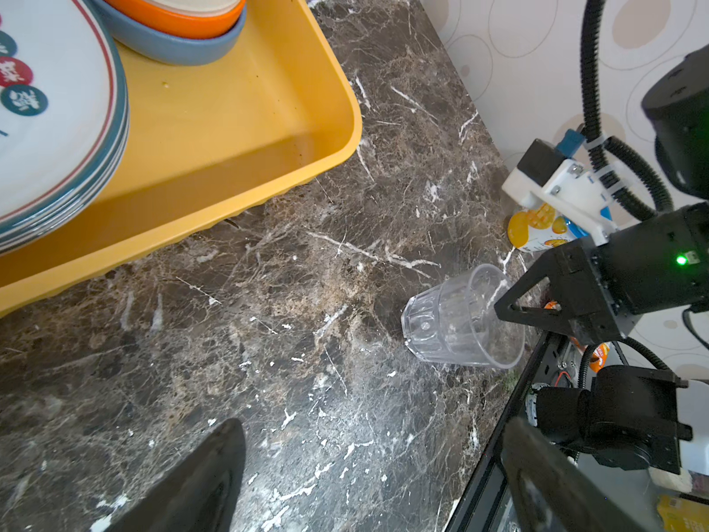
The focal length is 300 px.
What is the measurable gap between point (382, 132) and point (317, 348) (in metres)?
0.25

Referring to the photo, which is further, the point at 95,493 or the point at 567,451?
the point at 567,451

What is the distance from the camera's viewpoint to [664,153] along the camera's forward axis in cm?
15.0

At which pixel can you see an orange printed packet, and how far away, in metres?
[535,227], 0.413 metres

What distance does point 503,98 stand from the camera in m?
0.52

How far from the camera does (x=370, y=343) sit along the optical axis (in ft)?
0.95

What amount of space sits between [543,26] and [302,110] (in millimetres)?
426

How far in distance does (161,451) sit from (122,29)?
0.26 meters

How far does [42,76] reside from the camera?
7.32 inches

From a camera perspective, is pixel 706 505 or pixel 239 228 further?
pixel 706 505

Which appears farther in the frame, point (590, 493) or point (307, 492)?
point (307, 492)

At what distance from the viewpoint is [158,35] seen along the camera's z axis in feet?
0.69

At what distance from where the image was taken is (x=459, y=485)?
303mm

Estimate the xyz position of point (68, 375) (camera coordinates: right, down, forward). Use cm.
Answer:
(-16.6, 6.0, 18.7)

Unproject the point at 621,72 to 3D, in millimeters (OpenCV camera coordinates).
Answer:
(388, -263, 405)

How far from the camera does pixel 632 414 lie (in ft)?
0.88

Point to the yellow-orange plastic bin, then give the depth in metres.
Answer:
(248, 138), 0.274 metres

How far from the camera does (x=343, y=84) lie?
25.1cm

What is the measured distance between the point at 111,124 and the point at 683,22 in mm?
618
